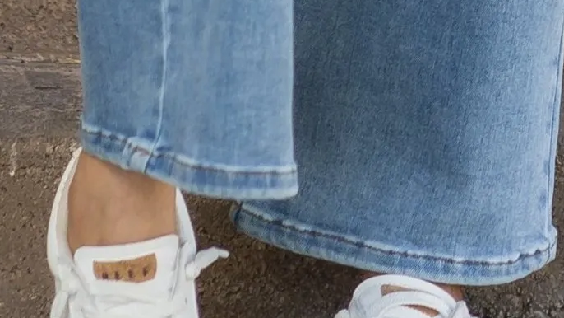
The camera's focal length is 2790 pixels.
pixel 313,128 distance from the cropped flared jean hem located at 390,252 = 9 cm
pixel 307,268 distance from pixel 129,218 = 23 cm
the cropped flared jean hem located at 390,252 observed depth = 174 cm
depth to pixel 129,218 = 161 cm
